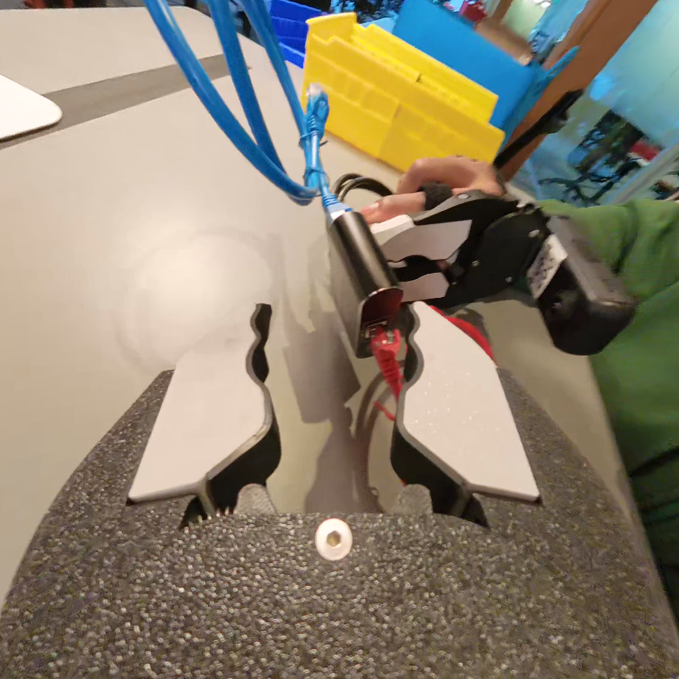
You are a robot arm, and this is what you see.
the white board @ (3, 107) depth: 10 inches
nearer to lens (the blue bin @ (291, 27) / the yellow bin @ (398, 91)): The yellow bin
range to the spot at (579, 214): 14 inches
